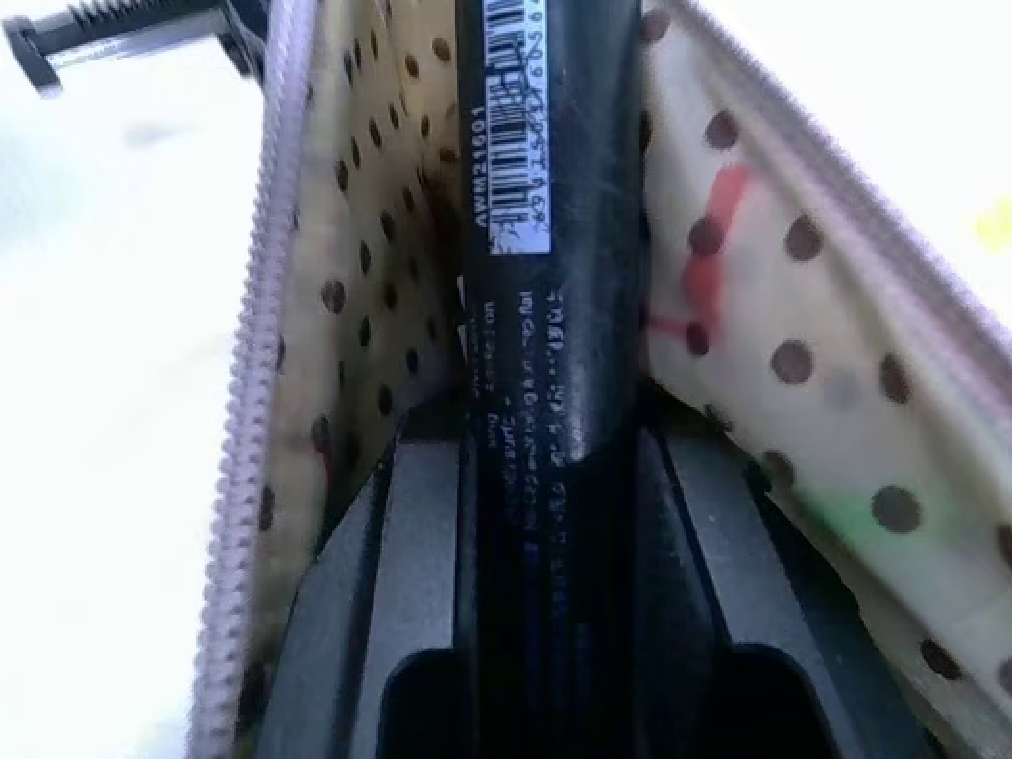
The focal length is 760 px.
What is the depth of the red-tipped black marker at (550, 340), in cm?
8.1
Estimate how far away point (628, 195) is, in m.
0.079
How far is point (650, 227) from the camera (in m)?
0.088
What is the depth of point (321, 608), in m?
0.062
